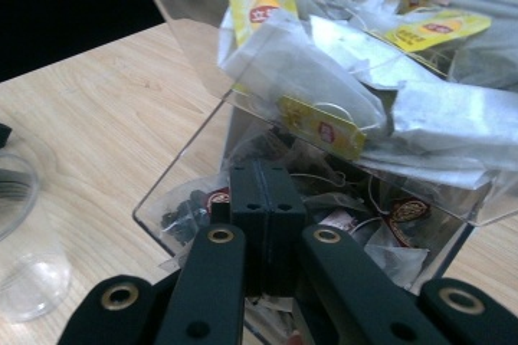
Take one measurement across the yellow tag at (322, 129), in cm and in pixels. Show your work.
True span ≈ 3.2 cm
Endpoints: (282, 112), (362, 146)
Apparent span = √((362 − 282)² + (146 − 112)²) = 87 px
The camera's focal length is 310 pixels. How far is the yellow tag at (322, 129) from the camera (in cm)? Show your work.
Distance from the camera = focal length × true span / apparent span = 310 × 3.2 / 87 = 11.4 cm
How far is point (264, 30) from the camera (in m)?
0.091
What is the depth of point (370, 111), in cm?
9.4
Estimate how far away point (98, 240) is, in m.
0.243
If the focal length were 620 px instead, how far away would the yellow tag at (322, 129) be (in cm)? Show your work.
Distance from the camera = focal length × true span / apparent span = 620 × 3.2 / 87 = 22.8 cm
